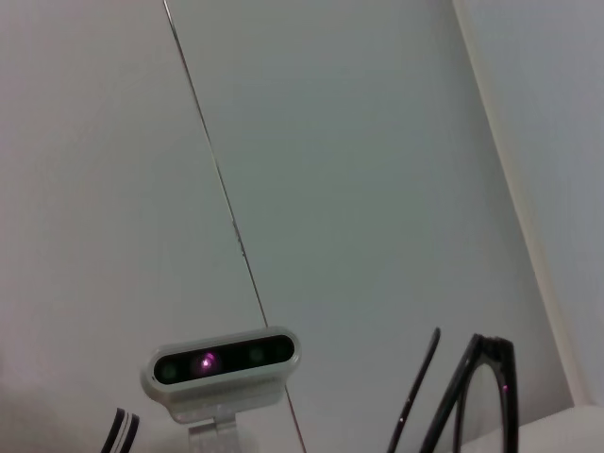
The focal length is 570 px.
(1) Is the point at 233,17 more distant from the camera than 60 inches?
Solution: Nope
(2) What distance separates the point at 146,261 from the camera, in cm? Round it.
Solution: 70 centimeters
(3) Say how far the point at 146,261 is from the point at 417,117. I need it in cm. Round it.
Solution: 40 centimeters
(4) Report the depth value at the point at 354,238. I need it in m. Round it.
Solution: 0.75 meters
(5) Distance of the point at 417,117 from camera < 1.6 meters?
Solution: Yep
